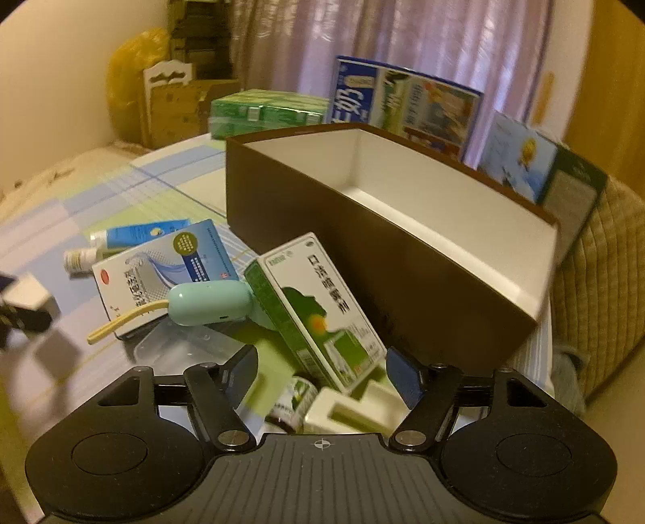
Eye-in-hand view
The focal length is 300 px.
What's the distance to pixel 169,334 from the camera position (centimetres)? 22.5cm
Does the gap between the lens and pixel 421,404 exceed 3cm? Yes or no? yes
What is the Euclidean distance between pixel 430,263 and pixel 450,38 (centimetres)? 142.8cm
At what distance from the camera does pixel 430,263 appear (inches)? 7.2in
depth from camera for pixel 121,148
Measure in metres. 1.280m
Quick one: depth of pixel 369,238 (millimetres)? 214mm
